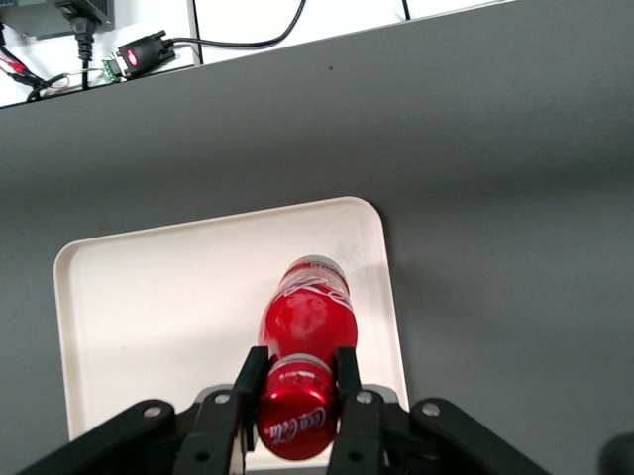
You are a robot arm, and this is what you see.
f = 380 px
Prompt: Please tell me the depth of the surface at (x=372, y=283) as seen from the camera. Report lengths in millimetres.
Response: about 391 mm

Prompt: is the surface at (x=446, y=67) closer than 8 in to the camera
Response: no

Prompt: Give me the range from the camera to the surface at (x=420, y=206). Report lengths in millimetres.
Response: about 389 mm

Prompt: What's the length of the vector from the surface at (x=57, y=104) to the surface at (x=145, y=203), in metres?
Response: about 0.165 m

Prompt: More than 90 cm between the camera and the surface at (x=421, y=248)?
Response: no

